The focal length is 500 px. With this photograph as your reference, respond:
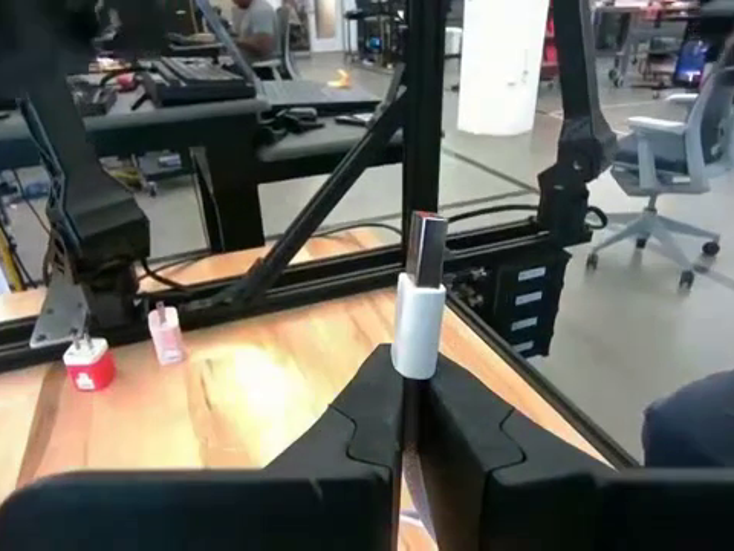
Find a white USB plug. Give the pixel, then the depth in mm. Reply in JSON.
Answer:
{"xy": [415, 312], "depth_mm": 92}

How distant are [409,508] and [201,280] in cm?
42.5

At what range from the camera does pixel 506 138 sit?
433.5 centimetres

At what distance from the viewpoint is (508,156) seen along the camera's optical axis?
3.880 metres

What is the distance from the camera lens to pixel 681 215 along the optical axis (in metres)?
2.725

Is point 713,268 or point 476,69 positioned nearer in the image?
point 713,268

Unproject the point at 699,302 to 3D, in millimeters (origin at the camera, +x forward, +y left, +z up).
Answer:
(2059, -1385, -112)

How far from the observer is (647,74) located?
460.0 cm

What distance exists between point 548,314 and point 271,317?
42.7cm

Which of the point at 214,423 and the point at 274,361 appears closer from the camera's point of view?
the point at 214,423

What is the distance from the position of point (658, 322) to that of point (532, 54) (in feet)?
9.675

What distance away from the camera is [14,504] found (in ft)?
0.115

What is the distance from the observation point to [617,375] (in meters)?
1.689

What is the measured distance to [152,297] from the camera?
57.1 centimetres

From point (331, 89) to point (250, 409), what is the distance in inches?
36.74

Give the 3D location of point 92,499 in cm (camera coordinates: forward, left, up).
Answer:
(3.5, 2.0, -1.6)

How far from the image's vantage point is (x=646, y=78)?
4.611 metres

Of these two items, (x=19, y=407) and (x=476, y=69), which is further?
(x=476, y=69)
